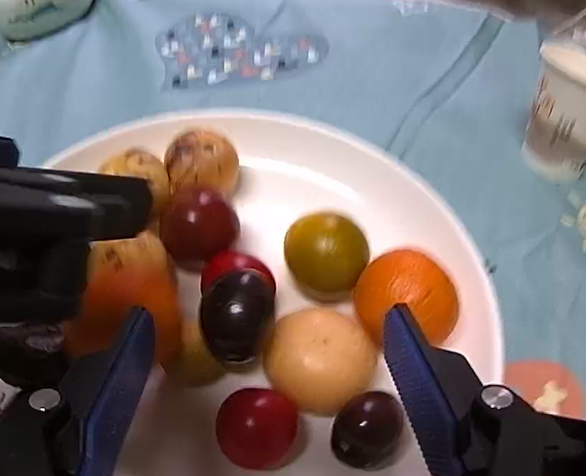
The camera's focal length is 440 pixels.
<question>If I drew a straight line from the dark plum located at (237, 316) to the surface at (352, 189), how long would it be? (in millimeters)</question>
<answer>116</answer>
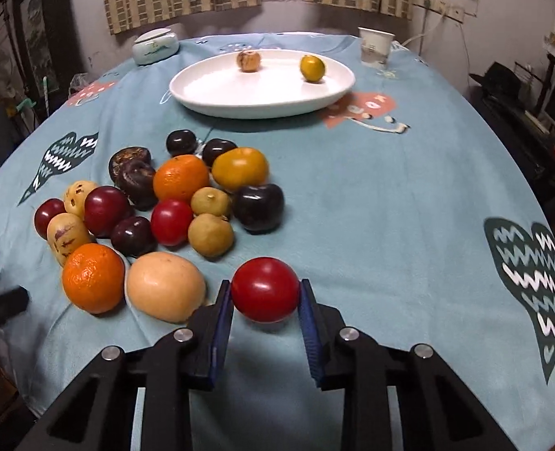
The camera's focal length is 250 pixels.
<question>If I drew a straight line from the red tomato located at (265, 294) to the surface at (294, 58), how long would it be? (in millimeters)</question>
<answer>414</answer>
